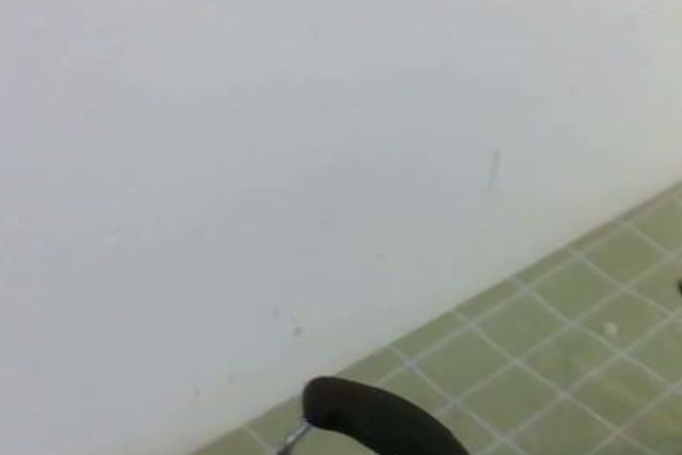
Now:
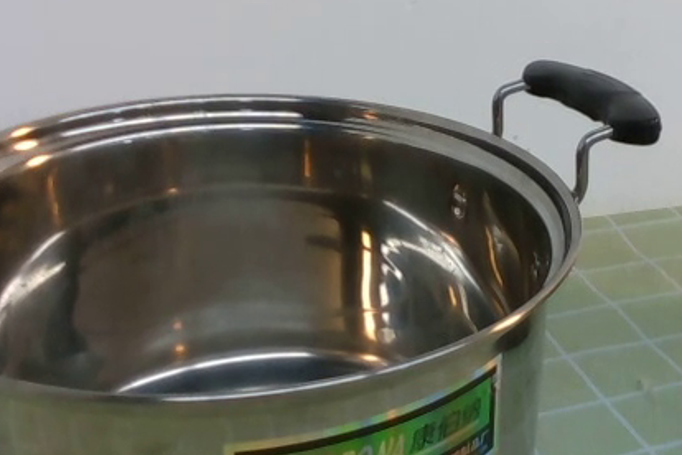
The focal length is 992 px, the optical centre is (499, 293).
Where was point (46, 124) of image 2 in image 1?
out of view
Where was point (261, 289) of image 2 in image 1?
out of view
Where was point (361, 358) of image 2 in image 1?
out of view
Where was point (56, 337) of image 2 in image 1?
out of view
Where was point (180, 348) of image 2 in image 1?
out of view
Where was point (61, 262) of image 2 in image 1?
out of view
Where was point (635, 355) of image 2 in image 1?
out of view
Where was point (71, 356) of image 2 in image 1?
out of view
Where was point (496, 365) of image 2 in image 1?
out of view
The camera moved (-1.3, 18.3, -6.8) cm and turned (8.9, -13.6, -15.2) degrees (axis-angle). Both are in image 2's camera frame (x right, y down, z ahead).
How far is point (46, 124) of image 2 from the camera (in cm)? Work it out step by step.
Match in image 1: out of view, so can't triangulate
Depth by eye ≈ 40.9 cm
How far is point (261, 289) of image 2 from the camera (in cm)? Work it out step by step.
Match in image 1: out of view, so can't triangulate
Depth by eye ≈ 47.8 cm
